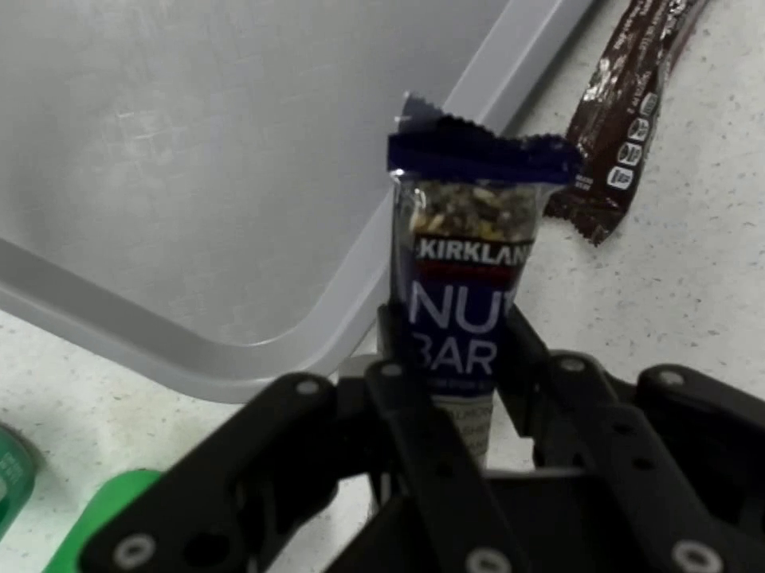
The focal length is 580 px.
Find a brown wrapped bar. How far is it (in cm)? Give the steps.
Position in the image: (624, 127)
Edges: (582, 98), (656, 125)
Size in pixels = sqrt((656 - 582)**2 + (125 - 98)**2) = 79 px
Real size ~ 2.6 cm
Depth = focal length * real size / size in pixels = 580 * 2.6 / 79 = 19.1 cm
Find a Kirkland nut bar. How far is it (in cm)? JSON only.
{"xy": [468, 230], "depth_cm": 13.5}
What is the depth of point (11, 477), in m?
0.247
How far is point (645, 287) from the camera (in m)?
0.253
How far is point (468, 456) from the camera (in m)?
0.089
